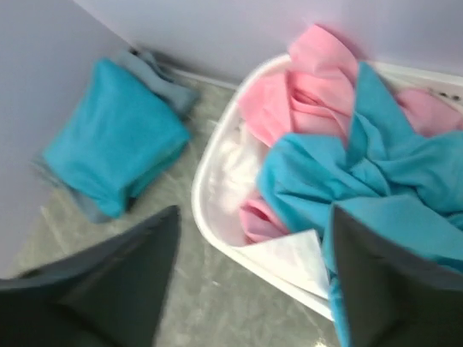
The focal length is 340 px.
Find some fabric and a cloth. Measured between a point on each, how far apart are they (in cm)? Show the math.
Fabric: pixel (180, 97), depth ≈ 53.0 cm
Cloth: pixel (121, 138), depth ≈ 50.1 cm
Difference in the image plane ≈ 10.6 cm
Depth difference = 53.0 − 50.1 = 2.9 cm
Distance = √(difference in the image plane² + depth difference²) = √(10.6² + 2.9²) = 11.0 cm
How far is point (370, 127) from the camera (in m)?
0.309
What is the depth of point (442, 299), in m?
0.052
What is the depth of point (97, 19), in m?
0.613
